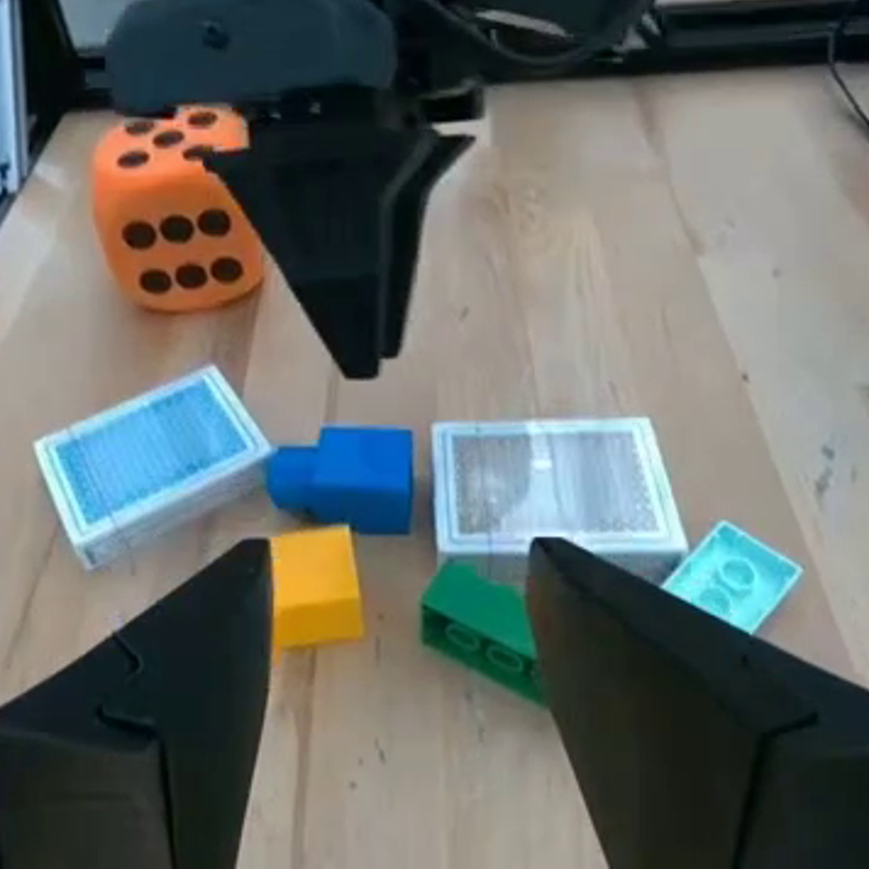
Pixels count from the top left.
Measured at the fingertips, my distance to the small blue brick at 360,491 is 7.7 in.
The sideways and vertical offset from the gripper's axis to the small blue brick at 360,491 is 0.1 in right and 2.9 in down.
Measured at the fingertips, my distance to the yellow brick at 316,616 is 7.0 in.
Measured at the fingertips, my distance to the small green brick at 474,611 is 6.5 in.
